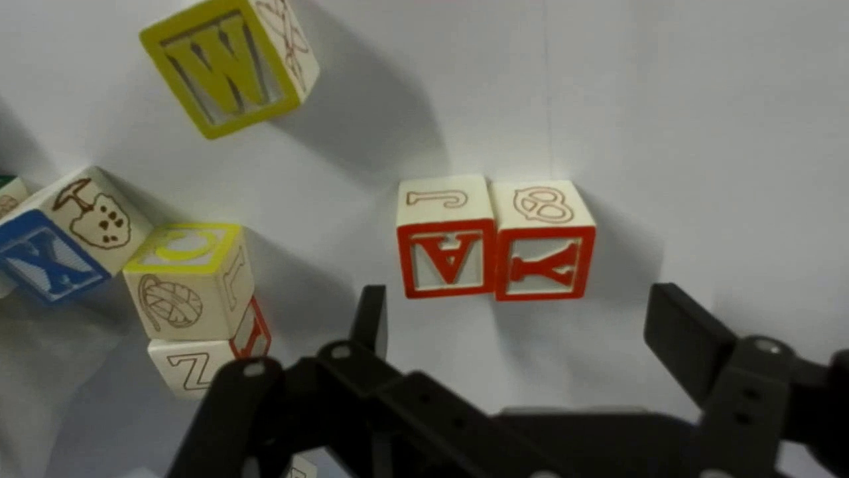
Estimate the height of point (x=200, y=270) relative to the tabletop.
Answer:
About 28 millimeters
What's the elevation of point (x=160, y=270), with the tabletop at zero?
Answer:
About 28 millimeters
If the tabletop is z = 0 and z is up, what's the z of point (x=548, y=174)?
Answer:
About 0 millimeters
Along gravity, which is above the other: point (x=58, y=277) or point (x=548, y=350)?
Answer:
Point (x=58, y=277)
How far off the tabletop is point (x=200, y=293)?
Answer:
About 29 millimeters
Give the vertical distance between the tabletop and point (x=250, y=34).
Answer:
About 30 millimeters
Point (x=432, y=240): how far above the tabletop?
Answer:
About 29 millimeters
